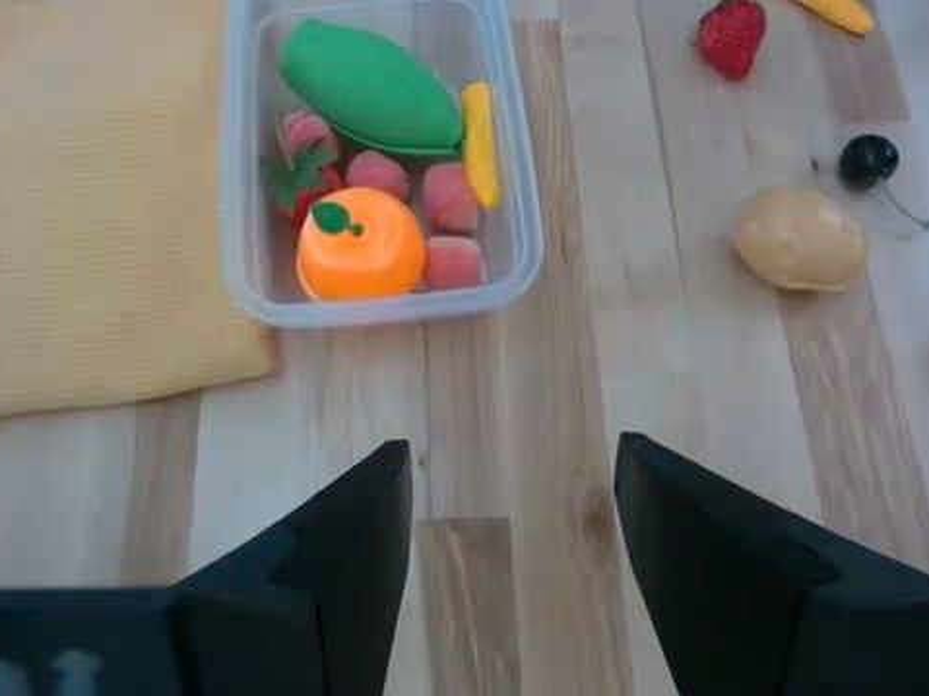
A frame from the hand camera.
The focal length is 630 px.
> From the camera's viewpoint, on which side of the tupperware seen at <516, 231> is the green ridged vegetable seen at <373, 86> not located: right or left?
right
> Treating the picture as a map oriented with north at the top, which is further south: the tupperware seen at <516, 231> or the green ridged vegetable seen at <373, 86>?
the tupperware
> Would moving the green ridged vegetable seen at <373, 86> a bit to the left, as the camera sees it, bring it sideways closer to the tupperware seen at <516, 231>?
no
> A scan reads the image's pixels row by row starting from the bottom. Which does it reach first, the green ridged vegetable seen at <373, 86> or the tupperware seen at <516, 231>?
the tupperware
